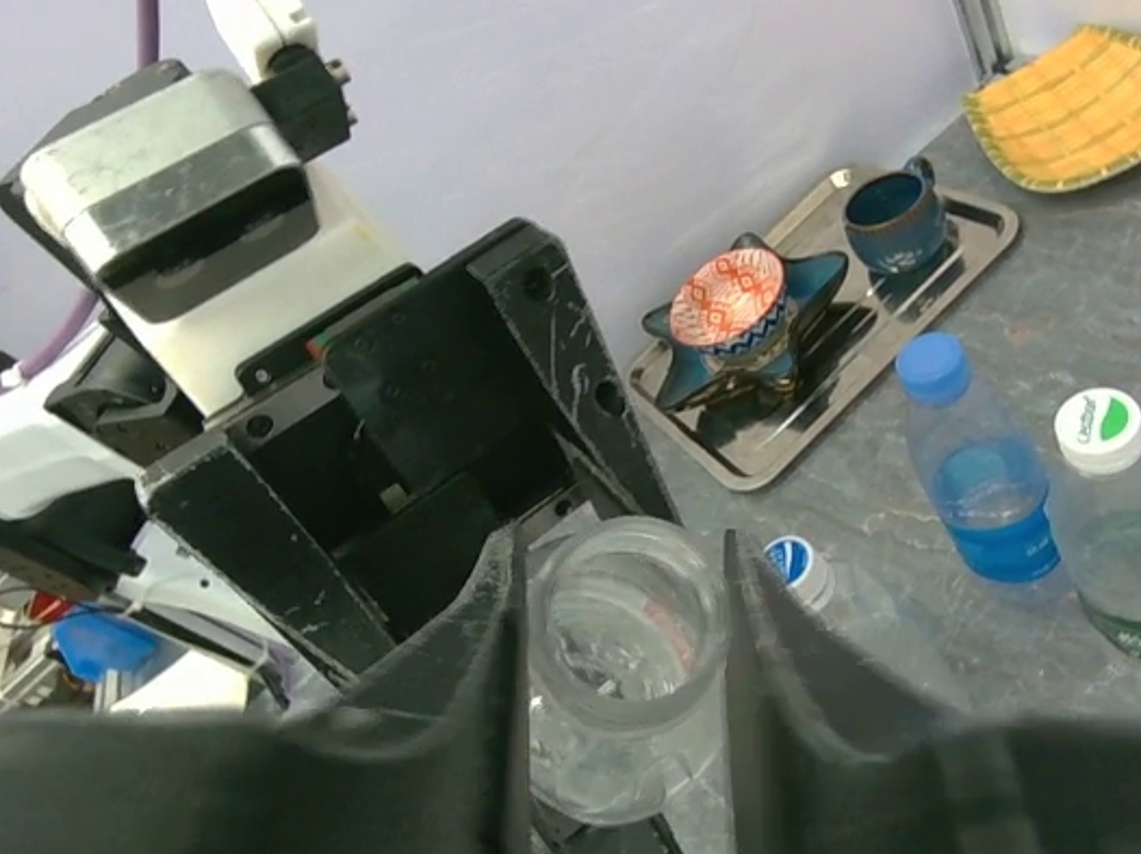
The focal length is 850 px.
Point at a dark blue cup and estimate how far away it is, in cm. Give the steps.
Position in the image: (894, 220)
Edge pixels: (876, 177), (923, 266)
Span in the image = √((923 - 876)² + (266 - 177)²) = 101 px
True span ≈ 9.2 cm
Depth = focal length · true span / span in the image = 850 · 9.2 / 101 = 77.4 cm
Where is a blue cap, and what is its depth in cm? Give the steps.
Position in the image: (931, 365)
Edge pixels: (919, 336), (948, 401)
Span in the image = √((948 - 919)² + (401 - 336)²) = 71 px
True span ≈ 3.6 cm
Depth = focal length · true span / span in the image = 850 · 3.6 / 71 = 43.1 cm
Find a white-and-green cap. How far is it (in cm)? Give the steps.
Position in the image: (1100, 430)
Edge pixels: (1100, 389), (1100, 473)
Span in the image = 473 - 389 = 84 px
True span ≈ 3.5 cm
Depth = focal length · true span / span in the image = 850 · 3.5 / 84 = 35.4 cm
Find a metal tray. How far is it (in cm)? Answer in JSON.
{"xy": [745, 441], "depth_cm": 75.0}
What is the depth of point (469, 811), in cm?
6.1
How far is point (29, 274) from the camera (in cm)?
64.3
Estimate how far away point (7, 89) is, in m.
0.585
